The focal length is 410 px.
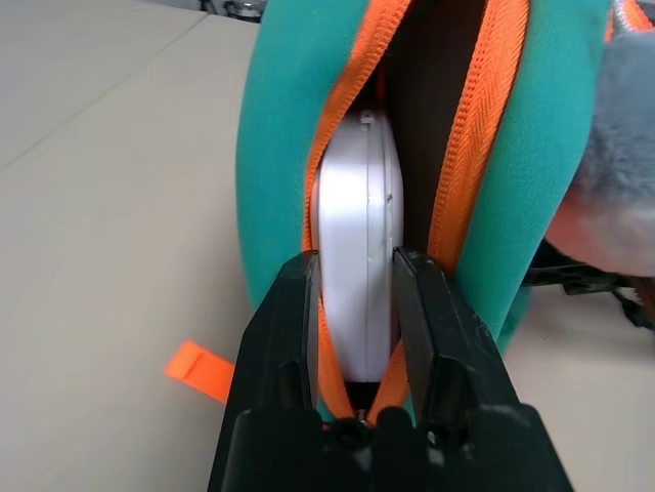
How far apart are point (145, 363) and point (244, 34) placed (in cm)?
55.9

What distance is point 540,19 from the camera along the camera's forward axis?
3.95 inches

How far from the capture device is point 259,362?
7.8cm

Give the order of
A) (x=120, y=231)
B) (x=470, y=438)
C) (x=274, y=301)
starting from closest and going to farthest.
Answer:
(x=470, y=438) < (x=274, y=301) < (x=120, y=231)

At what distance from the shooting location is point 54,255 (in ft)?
1.021

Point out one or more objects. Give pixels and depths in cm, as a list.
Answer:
- white pencil case (353,195): 12.5 cm

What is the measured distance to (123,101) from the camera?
1.513 feet

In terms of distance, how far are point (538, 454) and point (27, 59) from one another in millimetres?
661

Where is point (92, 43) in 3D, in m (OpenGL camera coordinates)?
(-0.327, 0.287, -0.553)

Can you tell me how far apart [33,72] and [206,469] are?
51.6 centimetres

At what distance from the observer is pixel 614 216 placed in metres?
0.110

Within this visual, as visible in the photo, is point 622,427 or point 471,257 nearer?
point 471,257

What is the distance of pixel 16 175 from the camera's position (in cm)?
36.4

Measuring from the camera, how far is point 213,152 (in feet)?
1.369

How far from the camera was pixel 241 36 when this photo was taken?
63.1 cm

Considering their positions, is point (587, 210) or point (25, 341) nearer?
point (587, 210)

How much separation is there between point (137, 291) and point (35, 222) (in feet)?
0.388

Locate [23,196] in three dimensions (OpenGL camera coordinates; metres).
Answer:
(-0.266, 0.047, -0.348)
